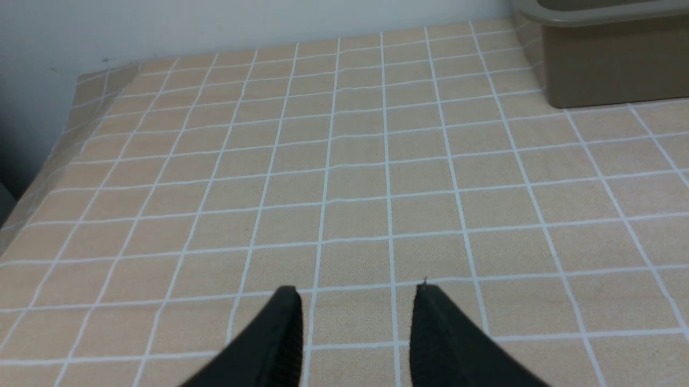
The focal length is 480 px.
From where this photo was taken, how far away is point x=116, y=105? Answer: around 0.507 m
How far back from the lens is point x=361, y=64? Answer: around 0.501 m
For the log: distance between point x=125, y=258 and point x=116, y=105? Answer: around 0.232 m
